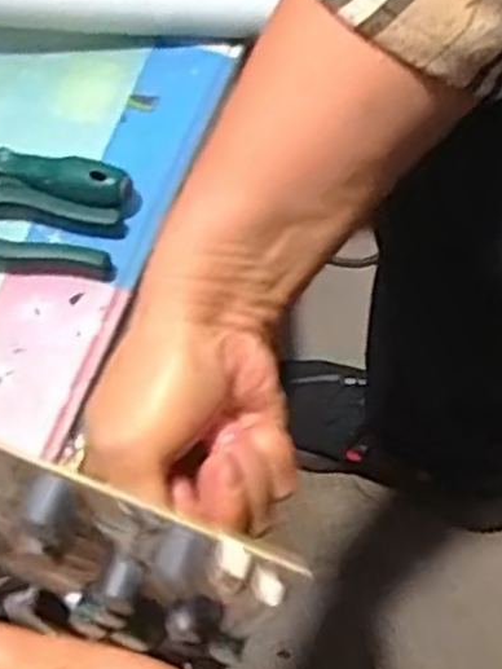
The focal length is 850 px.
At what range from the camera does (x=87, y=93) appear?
0.600 m

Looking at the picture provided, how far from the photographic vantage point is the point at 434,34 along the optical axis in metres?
0.307

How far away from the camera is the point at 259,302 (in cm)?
33.7

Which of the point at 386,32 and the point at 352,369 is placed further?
the point at 352,369

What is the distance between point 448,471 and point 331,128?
43.6cm

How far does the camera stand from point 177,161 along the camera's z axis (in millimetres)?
580

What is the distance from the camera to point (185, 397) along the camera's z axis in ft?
0.989

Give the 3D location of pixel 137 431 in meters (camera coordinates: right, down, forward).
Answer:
(-0.040, 0.034, 0.295)

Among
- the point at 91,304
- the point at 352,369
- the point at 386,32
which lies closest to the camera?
the point at 386,32

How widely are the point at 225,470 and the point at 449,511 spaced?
1.530 ft

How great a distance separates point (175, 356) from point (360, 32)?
0.129 m

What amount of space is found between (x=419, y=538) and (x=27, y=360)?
39.2cm

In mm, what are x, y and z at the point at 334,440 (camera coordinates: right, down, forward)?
(71, 93, 733)

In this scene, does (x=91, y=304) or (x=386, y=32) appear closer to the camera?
(x=386, y=32)

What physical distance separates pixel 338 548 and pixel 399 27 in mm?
512

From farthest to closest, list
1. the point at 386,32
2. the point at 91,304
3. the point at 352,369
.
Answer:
the point at 352,369
the point at 91,304
the point at 386,32

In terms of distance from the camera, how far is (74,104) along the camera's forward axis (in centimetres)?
59.4

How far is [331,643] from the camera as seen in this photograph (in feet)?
2.276

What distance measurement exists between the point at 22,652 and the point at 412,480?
49.7 cm

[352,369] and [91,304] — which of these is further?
[352,369]

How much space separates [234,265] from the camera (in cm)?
32.8

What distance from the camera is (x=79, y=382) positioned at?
0.496m

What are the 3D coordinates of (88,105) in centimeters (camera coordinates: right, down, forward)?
(-11.1, -15.4, 59.3)
